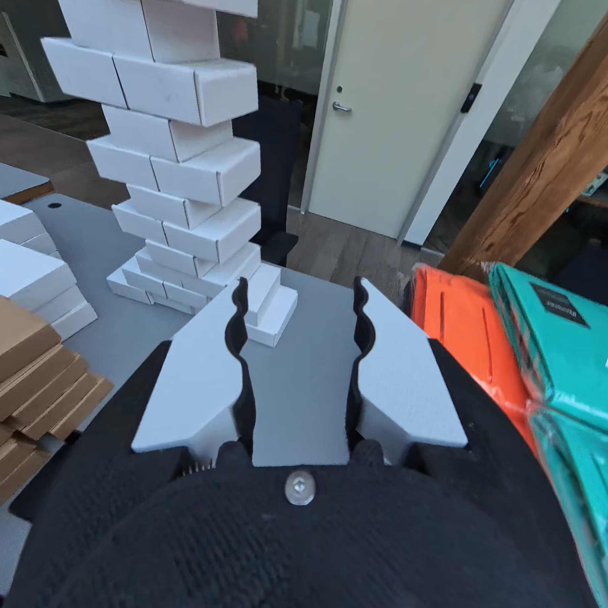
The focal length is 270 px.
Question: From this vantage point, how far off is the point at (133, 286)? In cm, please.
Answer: 62 centimetres

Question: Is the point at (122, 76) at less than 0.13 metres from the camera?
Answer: no

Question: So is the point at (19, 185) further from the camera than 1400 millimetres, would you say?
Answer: no

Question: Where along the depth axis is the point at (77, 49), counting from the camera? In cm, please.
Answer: 31 centimetres

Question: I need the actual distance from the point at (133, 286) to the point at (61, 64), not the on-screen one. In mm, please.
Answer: 400 millimetres

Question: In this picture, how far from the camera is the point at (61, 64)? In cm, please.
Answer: 33 centimetres

